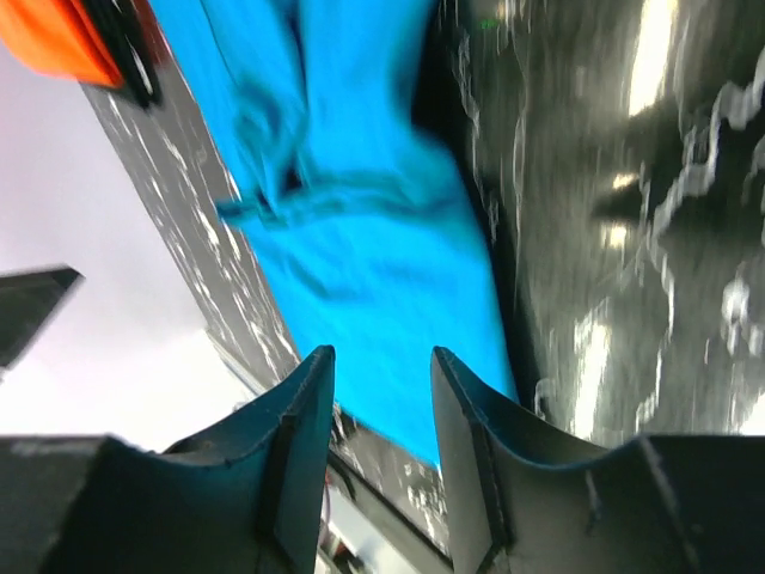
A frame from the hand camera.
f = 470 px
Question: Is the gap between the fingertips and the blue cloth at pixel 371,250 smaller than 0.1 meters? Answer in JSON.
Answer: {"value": true}

